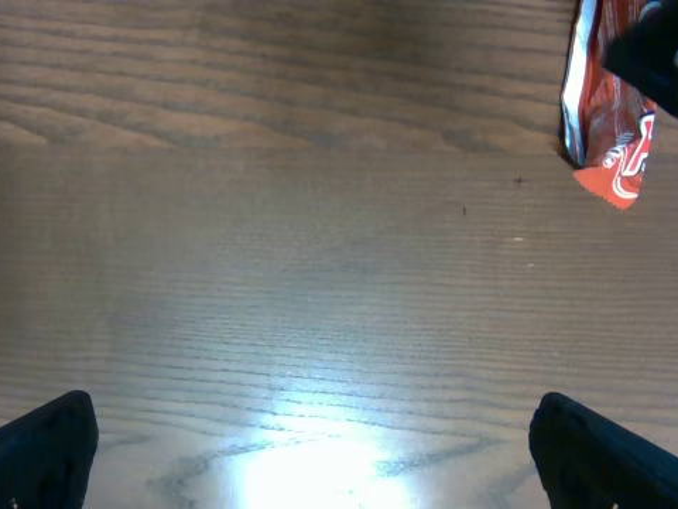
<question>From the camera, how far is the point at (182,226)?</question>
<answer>0.273 meters</answer>
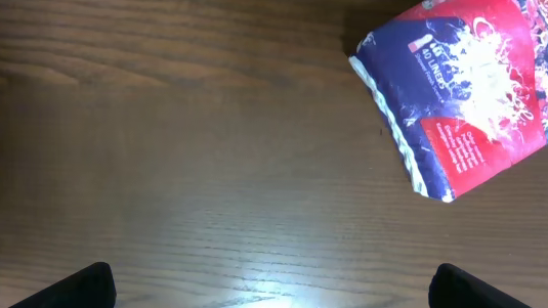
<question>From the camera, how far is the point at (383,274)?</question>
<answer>0.286 meters</answer>
